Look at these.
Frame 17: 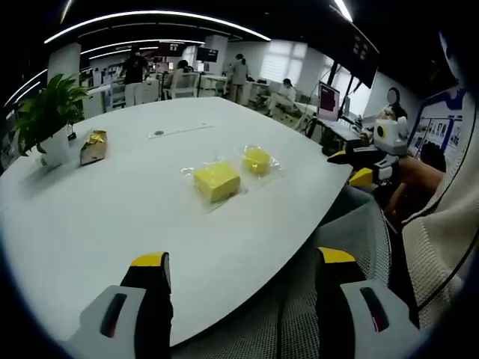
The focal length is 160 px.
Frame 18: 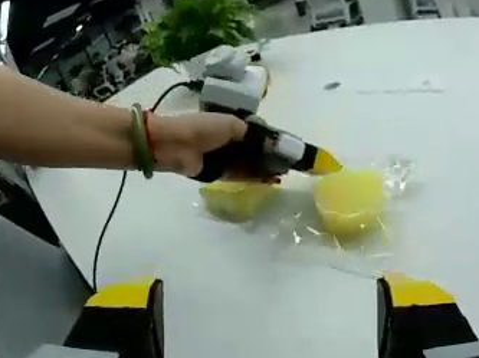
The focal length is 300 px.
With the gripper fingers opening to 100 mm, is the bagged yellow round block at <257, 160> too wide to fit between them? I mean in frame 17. no
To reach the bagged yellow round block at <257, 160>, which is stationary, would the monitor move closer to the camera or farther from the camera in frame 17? closer
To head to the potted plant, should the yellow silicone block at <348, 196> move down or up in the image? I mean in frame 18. up
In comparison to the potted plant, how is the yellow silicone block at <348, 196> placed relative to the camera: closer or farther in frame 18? closer
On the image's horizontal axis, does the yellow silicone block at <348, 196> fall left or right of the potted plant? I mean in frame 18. right
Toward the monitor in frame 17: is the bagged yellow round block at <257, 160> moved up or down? up
